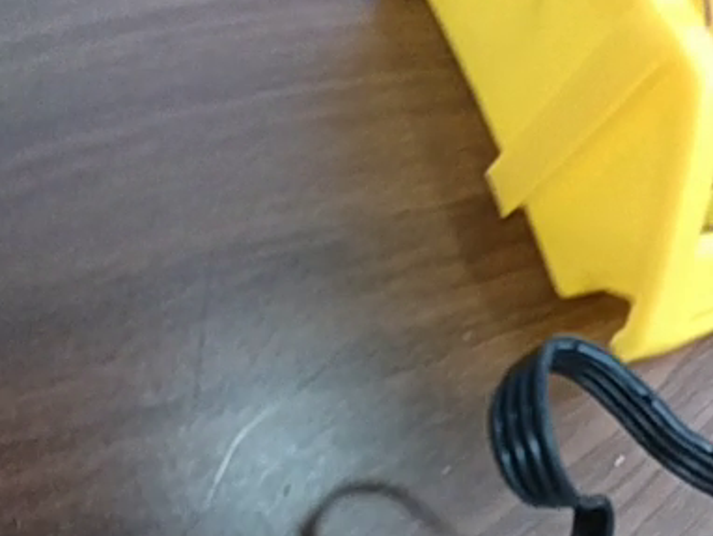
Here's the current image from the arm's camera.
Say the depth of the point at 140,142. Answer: It's about 147 mm away.
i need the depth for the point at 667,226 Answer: Close to 115 mm.
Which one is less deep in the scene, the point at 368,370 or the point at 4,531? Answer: The point at 4,531 is in front.
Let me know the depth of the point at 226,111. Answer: I'd estimate 158 mm.
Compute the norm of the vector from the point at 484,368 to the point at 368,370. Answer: The distance is about 30 mm.
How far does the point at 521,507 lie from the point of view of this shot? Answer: 134 mm from the camera.
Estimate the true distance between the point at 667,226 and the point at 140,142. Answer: Somewhere around 121 mm.
